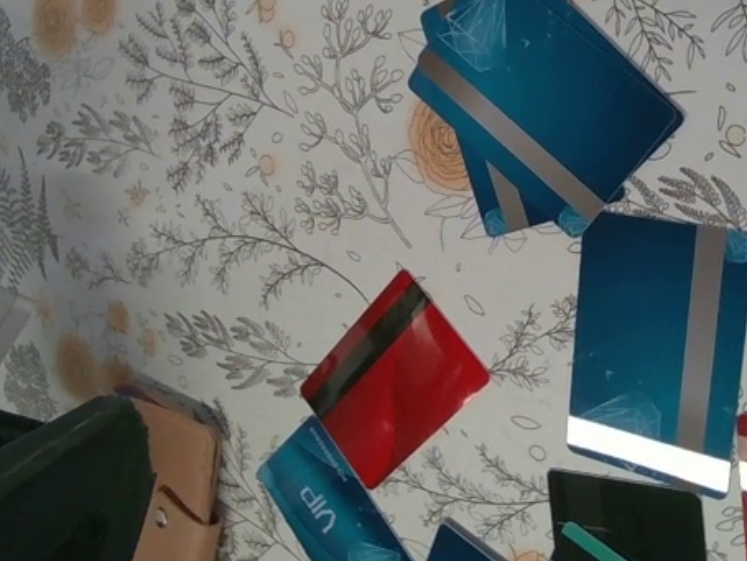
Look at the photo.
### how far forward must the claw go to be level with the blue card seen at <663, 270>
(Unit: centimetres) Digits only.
11.7

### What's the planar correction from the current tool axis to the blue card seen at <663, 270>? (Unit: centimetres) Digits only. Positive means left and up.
[-5.5, -4.9]

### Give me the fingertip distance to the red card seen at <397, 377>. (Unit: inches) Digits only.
7.6

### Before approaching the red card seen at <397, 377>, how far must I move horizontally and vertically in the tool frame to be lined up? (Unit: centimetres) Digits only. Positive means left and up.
[3.5, -11.9]

